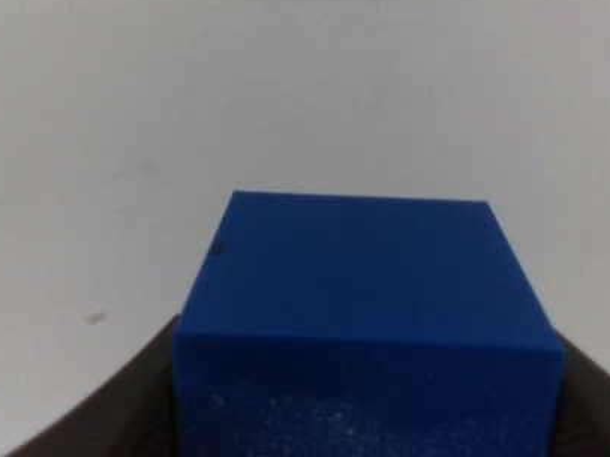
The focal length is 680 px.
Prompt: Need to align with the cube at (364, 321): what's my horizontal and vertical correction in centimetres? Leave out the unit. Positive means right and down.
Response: 0.1, -2.0

